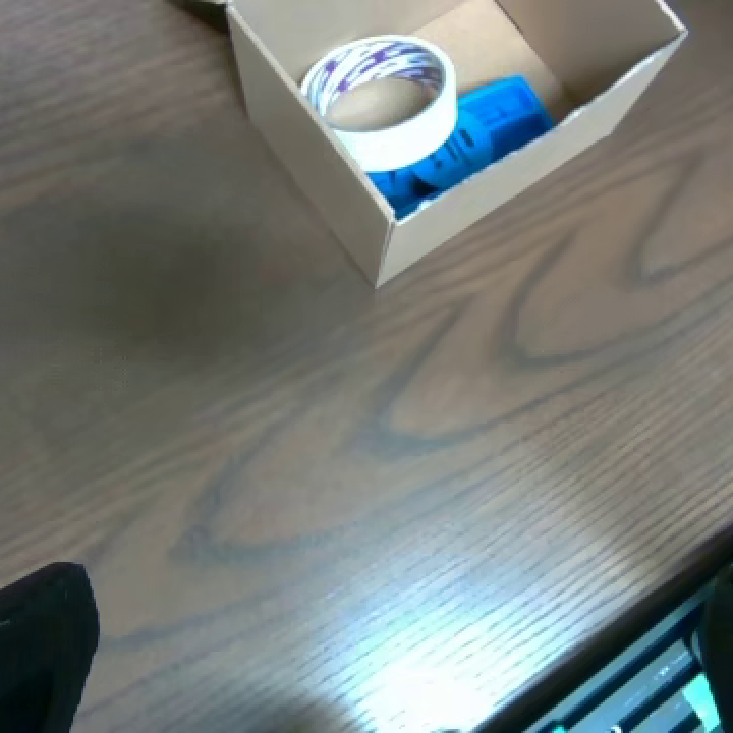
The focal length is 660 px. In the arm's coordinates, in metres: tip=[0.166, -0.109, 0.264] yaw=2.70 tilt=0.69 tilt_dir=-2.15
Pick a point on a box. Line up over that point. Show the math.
Box: pixel (589, 47)
Spot straight below the gripper: (338, 541)
Offset right in the image ≈ 0.142 m
Offset up in the image ≈ 0.289 m
Image right, in the arm's axes = (cos(yaw), sin(yaw)) = (cos(2.70), sin(2.70)) = (-0.904, 0.427)
Image up, in the arm's axes = (-sin(yaw), cos(yaw)) = (-0.427, -0.904)
Move = offset right * image right + offset up * image up = 0.142 * (-0.904, 0.427) + 0.289 * (-0.427, -0.904) = (-0.252, -0.201) m
Target = tip + move = (0.166, -0.109) + (-0.252, -0.201) = (-0.086, -0.310) m
Distance to move = sqrt((-0.252)^2 + (-0.201)^2) = 0.322 m
Lined up before moving (within 0.02 m)? 0.322 >= 0.02, so no
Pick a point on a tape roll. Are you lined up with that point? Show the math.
Tape roll: pixel (381, 58)
Spot straight below the gripper: (338, 541)
Offset right in the image ≈ 0.018 m
Offset up in the image ≈ 0.286 m
Image right, in the arm's axes = (cos(yaw), sin(yaw)) = (cos(2.70), sin(2.70)) = (-0.904, 0.427)
Image up, in the arm's axes = (-sin(yaw), cos(yaw)) = (-0.427, -0.904)
Move = offset right * image right + offset up * image up = 0.018 * (-0.904, 0.427) + 0.286 * (-0.427, -0.904) = (-0.138, -0.251) m
Target = tip + move = (0.166, -0.109) + (-0.138, -0.251) = (0.028, -0.360) m
Distance to move = sqrt((-0.138)^2 + (-0.251)^2) = 0.286 m
Lined up (within 0.02 m)? 0.286 >= 0.02, so no
